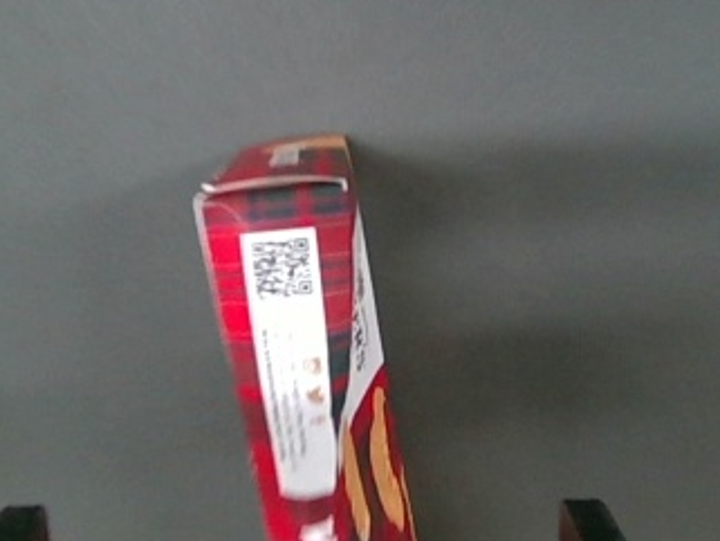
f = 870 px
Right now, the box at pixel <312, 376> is 0.06 m from the gripper tips.
